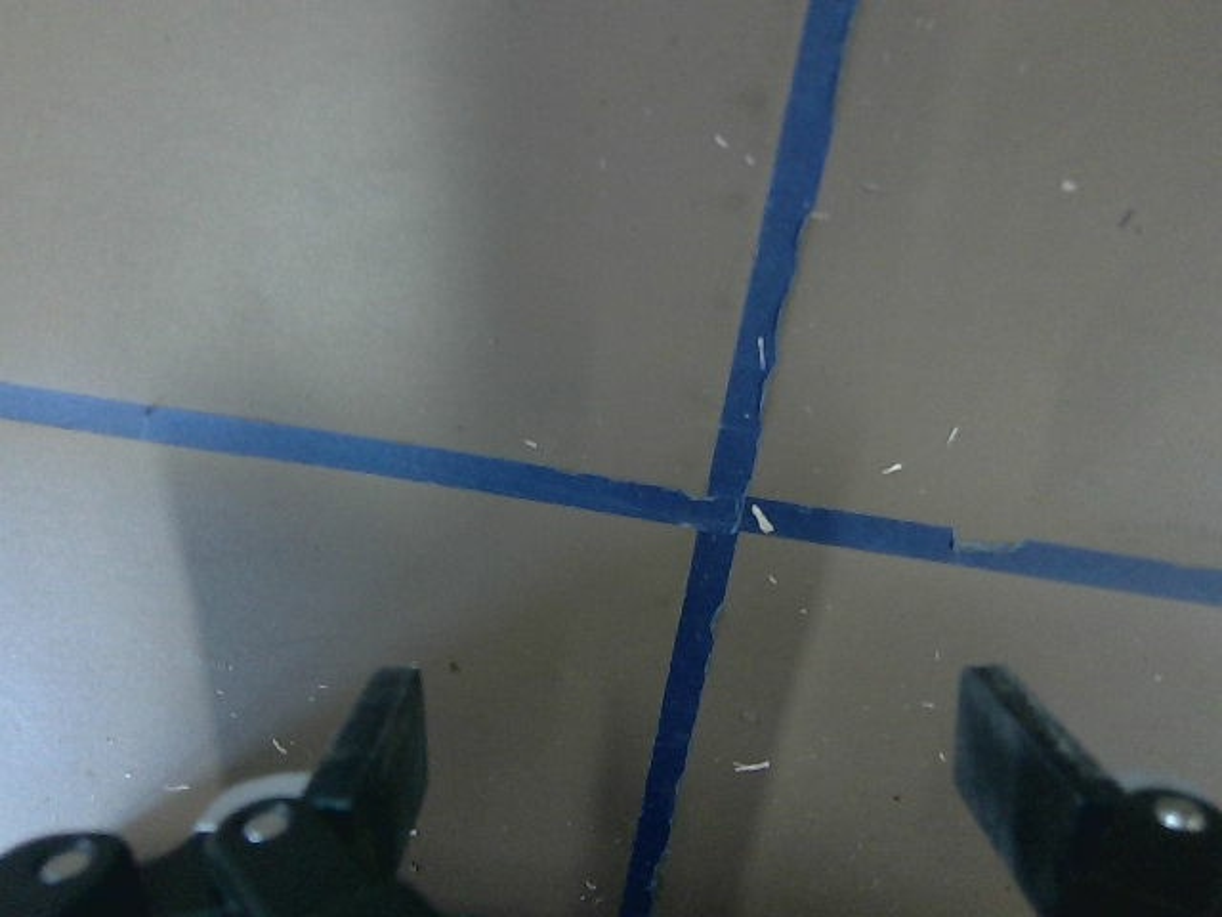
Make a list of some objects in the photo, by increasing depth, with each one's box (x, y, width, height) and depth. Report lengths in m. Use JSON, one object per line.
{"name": "blue tape", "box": [621, 0, 234, 917], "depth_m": 0.177}
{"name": "blue tape", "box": [748, 499, 474, 107], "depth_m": 0.212}
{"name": "blue tape", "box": [0, 382, 735, 149], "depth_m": 0.219}

